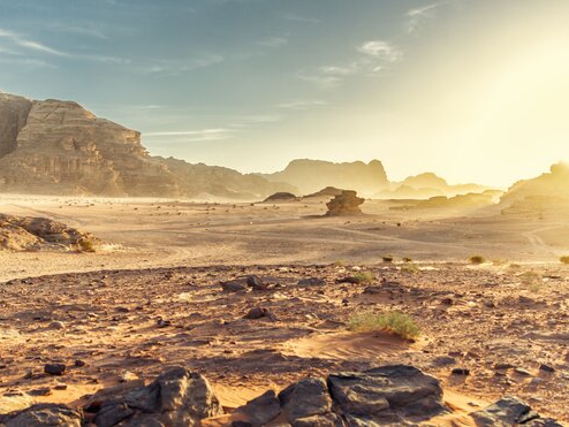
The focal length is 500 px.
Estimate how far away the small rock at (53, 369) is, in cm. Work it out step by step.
Edge pixels: (43, 369), (66, 369)
True size ~ 31.1 cm
Size in the image = 66 - 43 = 23 px
Distance = focal length * true size / size in the image = 500 * 31.1 / 23 = 676.1 cm
